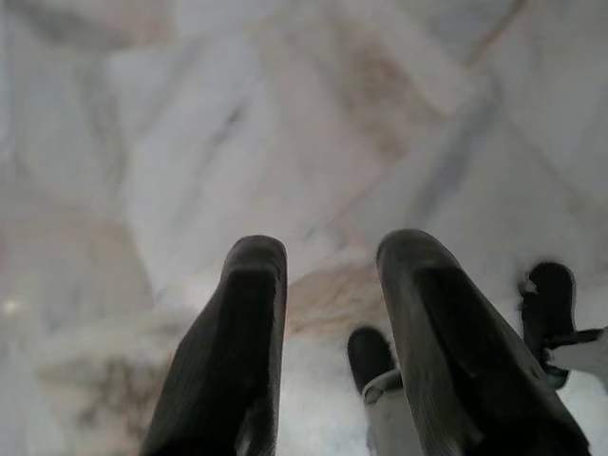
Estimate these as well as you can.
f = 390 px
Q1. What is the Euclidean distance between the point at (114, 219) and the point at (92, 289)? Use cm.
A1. 13.1 centimetres

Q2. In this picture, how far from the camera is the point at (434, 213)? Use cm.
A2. 62.9 centimetres

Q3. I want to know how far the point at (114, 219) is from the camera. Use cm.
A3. 68.8 centimetres

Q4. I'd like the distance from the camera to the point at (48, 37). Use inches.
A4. 33.2 inches

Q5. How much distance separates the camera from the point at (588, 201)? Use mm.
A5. 612 millimetres

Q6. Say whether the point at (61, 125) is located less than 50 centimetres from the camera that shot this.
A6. no

